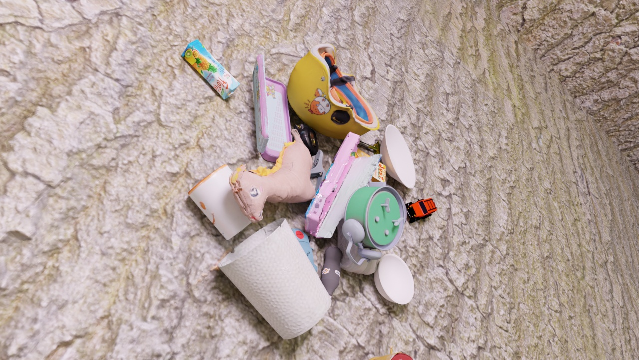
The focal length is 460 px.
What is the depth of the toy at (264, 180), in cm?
82.8
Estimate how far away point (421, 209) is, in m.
1.16
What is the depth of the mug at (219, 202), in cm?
78.8
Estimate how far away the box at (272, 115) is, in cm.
97.1
